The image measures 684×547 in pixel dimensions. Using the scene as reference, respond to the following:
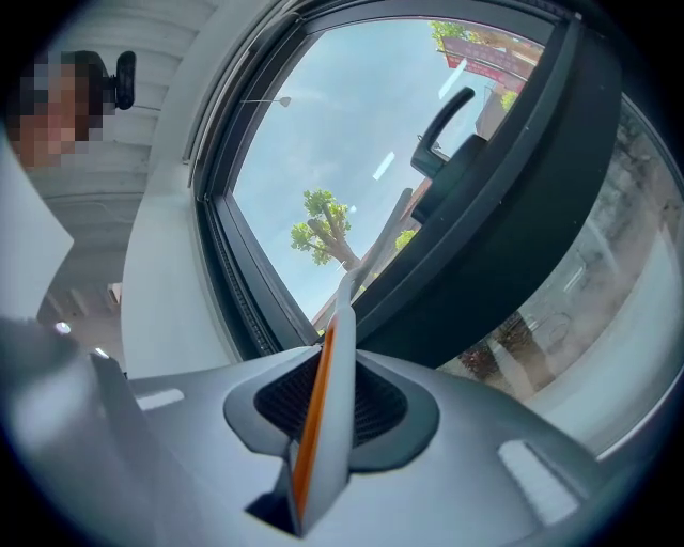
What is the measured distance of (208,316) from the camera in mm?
320

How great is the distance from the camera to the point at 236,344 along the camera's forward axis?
1.015ft

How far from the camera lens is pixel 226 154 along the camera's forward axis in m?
0.457

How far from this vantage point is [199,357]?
0.247 metres

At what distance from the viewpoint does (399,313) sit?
0.435ft

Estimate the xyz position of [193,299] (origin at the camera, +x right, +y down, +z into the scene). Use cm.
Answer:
(-36.5, 7.5, 32.1)

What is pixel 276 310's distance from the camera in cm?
35.9

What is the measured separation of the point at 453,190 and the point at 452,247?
0.054 m

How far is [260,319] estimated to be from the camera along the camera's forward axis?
0.331 meters

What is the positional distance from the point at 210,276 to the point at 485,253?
55.5cm

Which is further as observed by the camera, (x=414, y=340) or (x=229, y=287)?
(x=229, y=287)

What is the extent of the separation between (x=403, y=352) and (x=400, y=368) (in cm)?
8.9

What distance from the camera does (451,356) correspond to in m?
0.124

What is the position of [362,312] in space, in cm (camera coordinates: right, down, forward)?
(2.5, 4.3, 16.0)

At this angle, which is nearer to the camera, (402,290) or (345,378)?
(345,378)

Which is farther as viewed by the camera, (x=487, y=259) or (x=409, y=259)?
(x=409, y=259)

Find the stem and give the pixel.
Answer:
[325, 395]

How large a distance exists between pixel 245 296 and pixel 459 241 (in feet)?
1.335
